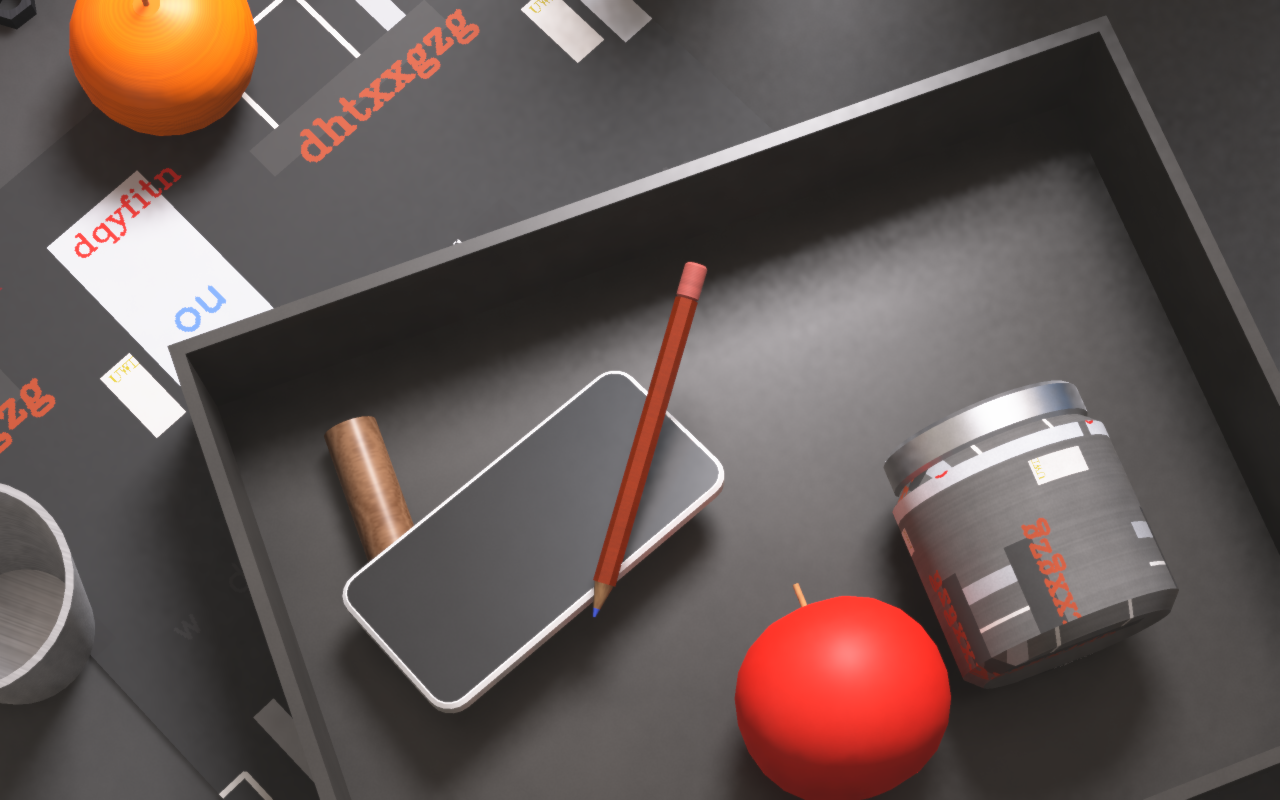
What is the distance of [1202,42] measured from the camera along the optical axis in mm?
1009

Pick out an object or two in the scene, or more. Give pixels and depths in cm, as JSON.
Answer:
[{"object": "phone", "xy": [525, 544], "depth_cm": 90.3}, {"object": "cylinder", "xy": [369, 483], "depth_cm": 92.1}]

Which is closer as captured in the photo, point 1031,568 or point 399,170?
point 1031,568

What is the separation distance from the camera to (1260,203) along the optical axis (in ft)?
3.237

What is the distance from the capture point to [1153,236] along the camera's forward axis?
94.8cm

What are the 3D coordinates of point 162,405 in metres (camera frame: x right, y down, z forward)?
(-0.201, 0.002, 0.956)

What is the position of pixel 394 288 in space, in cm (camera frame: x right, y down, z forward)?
(-9.7, -4.4, 90.2)

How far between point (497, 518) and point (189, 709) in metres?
0.147

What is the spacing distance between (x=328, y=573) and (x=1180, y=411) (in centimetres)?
36.1

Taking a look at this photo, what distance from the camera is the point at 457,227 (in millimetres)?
980

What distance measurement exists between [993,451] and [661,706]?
173mm

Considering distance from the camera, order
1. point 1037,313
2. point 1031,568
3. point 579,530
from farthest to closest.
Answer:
point 1037,313 > point 579,530 > point 1031,568

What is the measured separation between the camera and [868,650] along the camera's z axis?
843mm

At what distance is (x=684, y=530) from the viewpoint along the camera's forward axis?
938 mm

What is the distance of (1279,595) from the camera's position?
93.2 centimetres

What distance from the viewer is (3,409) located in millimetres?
956

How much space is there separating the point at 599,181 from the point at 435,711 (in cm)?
24.0

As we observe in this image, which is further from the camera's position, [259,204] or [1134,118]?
[259,204]
